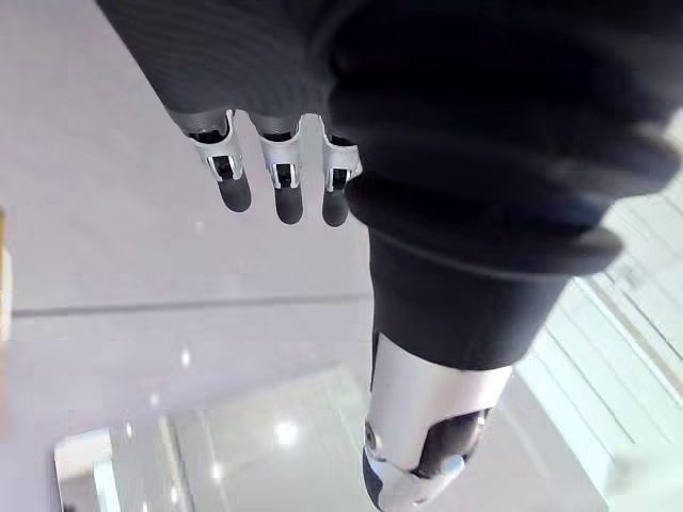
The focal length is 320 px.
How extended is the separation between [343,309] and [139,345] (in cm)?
45.6

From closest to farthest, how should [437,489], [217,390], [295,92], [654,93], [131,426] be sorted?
[654,93]
[295,92]
[437,489]
[131,426]
[217,390]

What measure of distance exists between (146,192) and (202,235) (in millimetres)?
142

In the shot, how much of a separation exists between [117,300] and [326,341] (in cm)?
41.0

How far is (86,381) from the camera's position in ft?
1.478

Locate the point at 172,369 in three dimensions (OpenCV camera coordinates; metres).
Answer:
(-0.291, 0.173, 0.527)

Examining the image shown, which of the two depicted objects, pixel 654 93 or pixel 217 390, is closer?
pixel 654 93

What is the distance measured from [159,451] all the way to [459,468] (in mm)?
488

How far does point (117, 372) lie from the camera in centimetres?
48.0

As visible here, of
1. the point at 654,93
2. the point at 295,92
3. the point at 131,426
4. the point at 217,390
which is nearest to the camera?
the point at 654,93

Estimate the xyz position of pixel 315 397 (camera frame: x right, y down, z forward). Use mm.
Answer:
(-70, 269, 648)

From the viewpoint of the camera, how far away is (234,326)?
0.636 metres

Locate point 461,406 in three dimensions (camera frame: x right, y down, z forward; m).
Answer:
(0.027, 0.034, 0.077)

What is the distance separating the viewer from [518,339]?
6.8 centimetres

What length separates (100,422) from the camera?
0.430 m

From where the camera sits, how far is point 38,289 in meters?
0.480

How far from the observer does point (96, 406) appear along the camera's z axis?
0.438 meters

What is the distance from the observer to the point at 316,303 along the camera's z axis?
80.0cm

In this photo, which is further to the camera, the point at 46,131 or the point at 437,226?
the point at 46,131

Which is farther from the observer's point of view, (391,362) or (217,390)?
(217,390)

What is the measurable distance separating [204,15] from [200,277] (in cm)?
65.2

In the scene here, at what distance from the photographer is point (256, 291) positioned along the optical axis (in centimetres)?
71.6

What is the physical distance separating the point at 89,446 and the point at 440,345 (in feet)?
1.754
